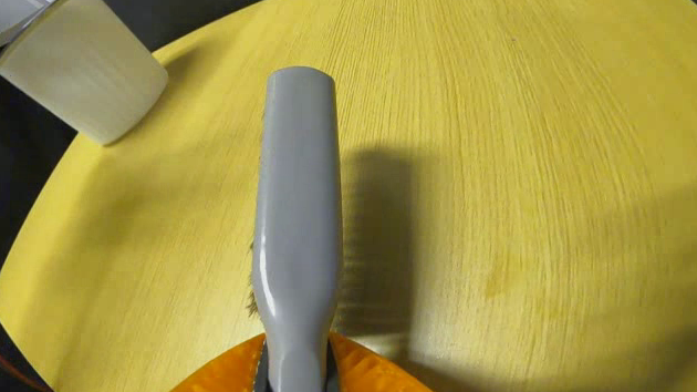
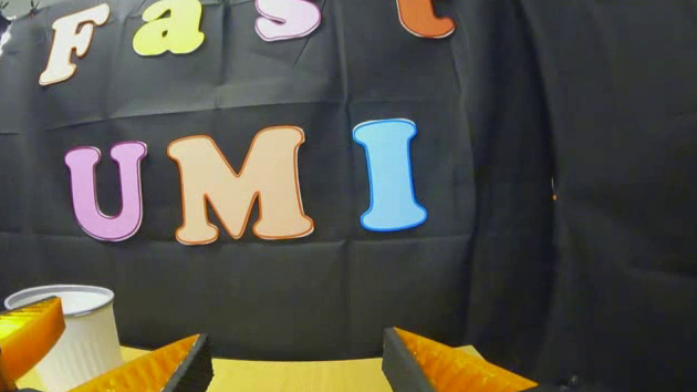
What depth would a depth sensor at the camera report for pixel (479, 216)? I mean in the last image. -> 73.8 cm
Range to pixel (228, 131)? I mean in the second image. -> 69.6 cm
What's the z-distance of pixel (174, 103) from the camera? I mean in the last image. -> 69.0 cm
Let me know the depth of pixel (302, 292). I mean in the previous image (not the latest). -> 10.1 cm
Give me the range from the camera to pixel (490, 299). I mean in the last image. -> 74.2 cm
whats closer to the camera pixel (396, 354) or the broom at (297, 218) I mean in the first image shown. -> The broom at (297, 218)
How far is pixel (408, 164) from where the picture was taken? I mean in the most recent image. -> 72.3 cm
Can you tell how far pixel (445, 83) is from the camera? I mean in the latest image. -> 74.0 cm
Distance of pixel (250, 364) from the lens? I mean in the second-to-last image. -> 10.1 cm
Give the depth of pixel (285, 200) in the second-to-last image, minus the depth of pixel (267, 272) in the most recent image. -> -57.6 cm
